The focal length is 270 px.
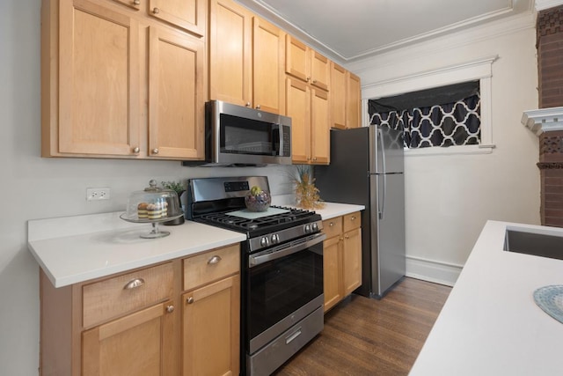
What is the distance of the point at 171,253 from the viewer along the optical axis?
4.09ft

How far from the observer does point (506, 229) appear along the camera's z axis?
1.80 m

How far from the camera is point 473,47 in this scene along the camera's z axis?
289cm

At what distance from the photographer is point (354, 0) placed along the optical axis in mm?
2404

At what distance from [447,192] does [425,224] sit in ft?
1.46

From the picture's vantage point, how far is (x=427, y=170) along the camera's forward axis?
320cm

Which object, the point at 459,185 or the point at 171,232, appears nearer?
the point at 171,232

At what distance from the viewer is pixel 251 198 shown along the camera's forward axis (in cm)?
216

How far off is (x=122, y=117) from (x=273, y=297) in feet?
4.53

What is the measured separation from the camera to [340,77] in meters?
3.19

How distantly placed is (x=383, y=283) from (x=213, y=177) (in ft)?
6.73

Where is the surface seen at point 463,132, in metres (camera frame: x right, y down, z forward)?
(2.02, -0.62, 3.00)

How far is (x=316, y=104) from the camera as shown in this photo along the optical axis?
2809 mm

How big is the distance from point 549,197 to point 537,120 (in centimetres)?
63

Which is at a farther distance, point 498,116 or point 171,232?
point 498,116

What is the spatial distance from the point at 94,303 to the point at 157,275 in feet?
0.83

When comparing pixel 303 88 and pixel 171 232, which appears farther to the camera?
pixel 303 88

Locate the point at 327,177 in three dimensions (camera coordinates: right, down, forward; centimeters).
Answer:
(53, -12, 311)

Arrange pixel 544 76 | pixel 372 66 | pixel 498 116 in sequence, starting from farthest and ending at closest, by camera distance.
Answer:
1. pixel 372 66
2. pixel 498 116
3. pixel 544 76

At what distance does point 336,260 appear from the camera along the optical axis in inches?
97.7

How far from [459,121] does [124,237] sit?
3.40 m

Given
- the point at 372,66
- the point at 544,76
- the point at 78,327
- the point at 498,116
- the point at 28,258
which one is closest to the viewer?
the point at 78,327

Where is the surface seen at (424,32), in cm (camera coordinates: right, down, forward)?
(158, -172, 298)
